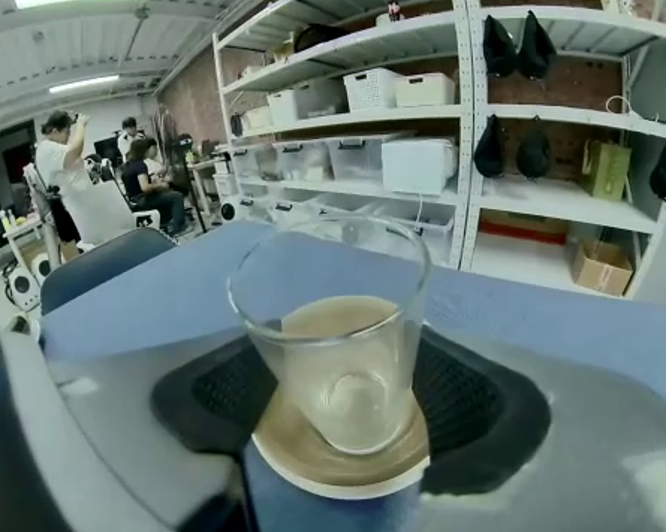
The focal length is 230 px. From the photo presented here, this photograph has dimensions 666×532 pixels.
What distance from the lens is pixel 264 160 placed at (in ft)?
5.233

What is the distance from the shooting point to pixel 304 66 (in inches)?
44.17

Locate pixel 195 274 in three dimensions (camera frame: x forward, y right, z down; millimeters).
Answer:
(317, -206, 19)

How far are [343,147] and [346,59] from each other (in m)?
0.646

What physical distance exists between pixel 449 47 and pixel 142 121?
6.059 meters

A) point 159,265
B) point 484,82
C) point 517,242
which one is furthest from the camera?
point 517,242

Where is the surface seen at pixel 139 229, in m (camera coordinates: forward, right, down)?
(0.405, -0.418, -0.060)

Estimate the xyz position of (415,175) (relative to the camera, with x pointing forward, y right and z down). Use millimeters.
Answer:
(952, 385, -411)

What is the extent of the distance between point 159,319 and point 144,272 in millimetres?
150

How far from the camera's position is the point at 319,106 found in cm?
114.4

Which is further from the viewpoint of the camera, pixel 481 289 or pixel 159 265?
pixel 159 265

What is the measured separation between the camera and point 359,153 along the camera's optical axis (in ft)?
3.805

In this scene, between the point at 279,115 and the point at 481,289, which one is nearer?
the point at 481,289

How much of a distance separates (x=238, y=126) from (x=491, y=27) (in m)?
1.848

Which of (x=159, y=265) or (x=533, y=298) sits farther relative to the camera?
(x=159, y=265)

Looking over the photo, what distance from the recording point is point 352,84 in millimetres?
953

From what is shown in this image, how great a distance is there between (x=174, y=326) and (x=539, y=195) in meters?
1.368

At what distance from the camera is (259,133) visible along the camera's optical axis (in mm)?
1499

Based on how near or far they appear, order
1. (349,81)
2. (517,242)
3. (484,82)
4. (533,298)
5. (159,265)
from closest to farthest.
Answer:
(533,298), (159,265), (484,82), (349,81), (517,242)

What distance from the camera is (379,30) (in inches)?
26.99

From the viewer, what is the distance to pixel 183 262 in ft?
1.145

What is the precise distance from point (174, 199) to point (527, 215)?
11.140 feet

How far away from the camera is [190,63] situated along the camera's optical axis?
243.3 centimetres
